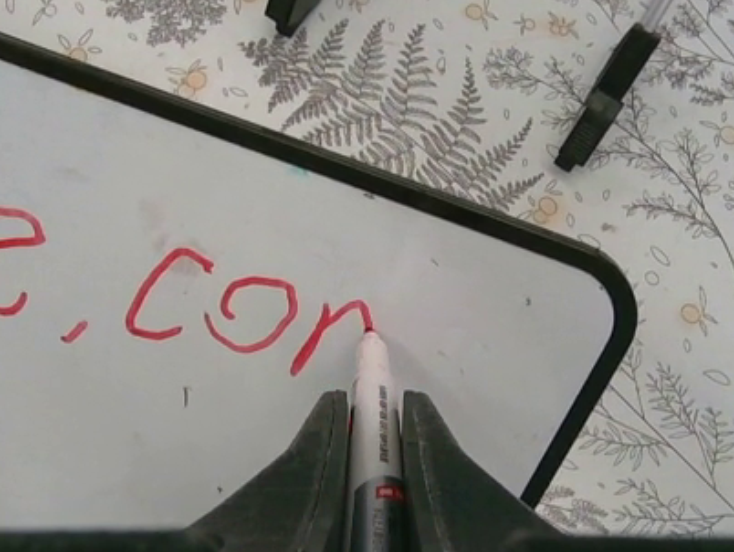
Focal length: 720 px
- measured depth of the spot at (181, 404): 0.21 meters
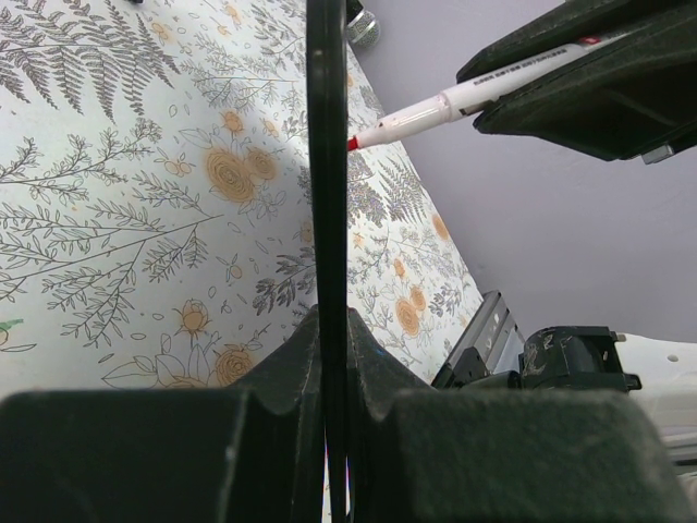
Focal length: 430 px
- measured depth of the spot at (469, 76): 0.13 meters
